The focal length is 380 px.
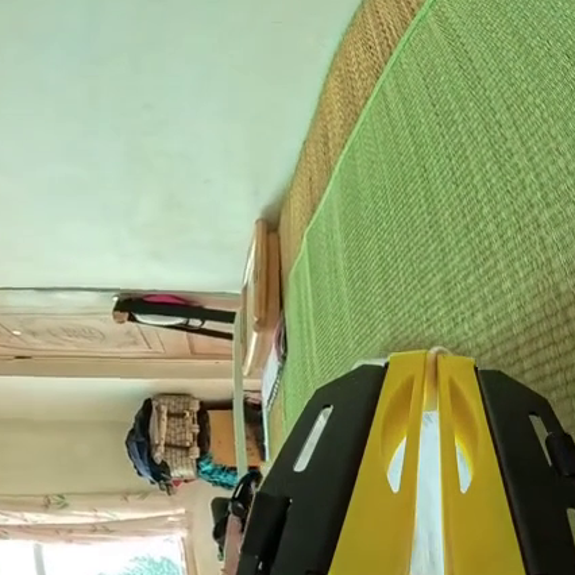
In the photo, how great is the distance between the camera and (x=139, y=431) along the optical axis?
7.228 ft

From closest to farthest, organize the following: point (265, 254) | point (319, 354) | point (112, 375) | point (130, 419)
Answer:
1. point (319, 354)
2. point (265, 254)
3. point (112, 375)
4. point (130, 419)

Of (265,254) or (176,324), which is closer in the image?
(265,254)

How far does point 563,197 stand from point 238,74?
726mm

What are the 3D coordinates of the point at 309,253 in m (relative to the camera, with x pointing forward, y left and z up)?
(0.706, -0.039, 0.063)

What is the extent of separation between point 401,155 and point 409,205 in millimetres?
66

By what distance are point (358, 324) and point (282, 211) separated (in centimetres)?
67.7

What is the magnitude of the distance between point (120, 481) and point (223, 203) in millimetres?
2639

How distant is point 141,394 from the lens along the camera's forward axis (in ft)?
7.963

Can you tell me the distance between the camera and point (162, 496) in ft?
8.739

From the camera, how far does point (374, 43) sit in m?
0.494

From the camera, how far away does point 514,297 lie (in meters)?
0.193

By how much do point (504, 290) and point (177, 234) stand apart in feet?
3.560

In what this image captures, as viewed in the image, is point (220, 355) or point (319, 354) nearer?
point (319, 354)

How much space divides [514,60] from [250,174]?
0.808 meters

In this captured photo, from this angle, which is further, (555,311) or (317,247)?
(317,247)

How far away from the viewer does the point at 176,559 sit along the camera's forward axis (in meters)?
2.576

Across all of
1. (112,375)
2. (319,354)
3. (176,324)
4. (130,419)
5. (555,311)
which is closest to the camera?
(555,311)

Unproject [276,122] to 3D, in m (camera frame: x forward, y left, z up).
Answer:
(0.836, 0.043, 0.363)

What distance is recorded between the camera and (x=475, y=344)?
8.82 inches

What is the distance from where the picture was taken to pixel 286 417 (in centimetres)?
84.5

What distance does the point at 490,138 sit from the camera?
23.3 centimetres

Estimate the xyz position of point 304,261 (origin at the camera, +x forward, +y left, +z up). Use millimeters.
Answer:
(753, -32, 51)
